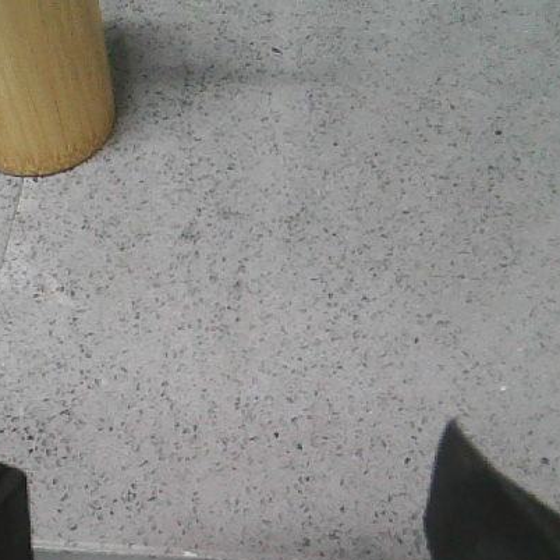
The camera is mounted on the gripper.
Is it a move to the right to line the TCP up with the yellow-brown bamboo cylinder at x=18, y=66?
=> No.
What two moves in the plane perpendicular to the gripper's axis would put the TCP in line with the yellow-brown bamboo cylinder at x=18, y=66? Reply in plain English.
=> To center the yellow-brown bamboo cylinder at x=18, y=66 on the tool axis, the gripper moves 8 centimeters to the left and 7 centimeters up.
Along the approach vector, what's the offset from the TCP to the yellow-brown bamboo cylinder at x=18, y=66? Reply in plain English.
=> In the pointing direction, the distance still to close between the jaws and the yellow-brown bamboo cylinder at x=18, y=66 is 20 centimeters.
